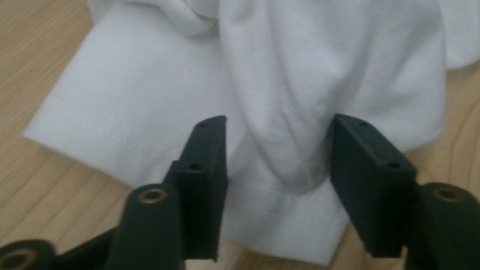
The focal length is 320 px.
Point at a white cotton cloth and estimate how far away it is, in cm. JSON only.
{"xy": [274, 36], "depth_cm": 9.4}
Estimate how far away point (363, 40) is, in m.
0.090
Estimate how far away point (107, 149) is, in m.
0.121
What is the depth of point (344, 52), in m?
0.090
